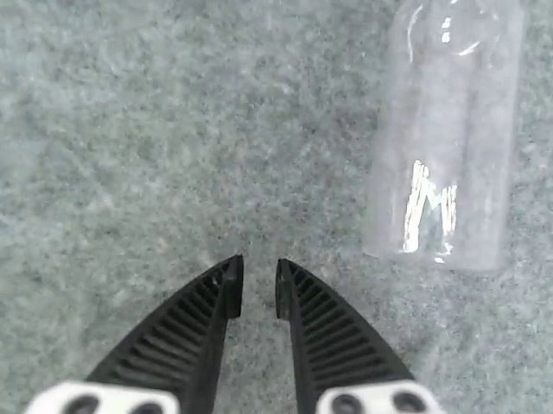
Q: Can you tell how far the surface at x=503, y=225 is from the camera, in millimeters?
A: The depth of the surface at x=503, y=225 is 157 millimeters.
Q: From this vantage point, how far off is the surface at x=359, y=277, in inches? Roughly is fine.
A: Along the camera's viewing axis, the surface at x=359, y=277 is 6 inches out.
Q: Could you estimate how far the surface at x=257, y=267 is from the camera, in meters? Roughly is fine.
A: The distance from the camera to the surface at x=257, y=267 is 0.13 meters.
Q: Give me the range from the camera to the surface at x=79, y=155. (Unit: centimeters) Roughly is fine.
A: The distance between the lens and the surface at x=79, y=155 is 12 centimeters.
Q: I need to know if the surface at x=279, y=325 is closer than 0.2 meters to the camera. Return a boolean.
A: true
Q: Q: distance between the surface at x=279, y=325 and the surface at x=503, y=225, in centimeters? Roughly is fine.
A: The estimated distance from the surface at x=503, y=225 to the surface at x=279, y=325 is 10 centimeters.
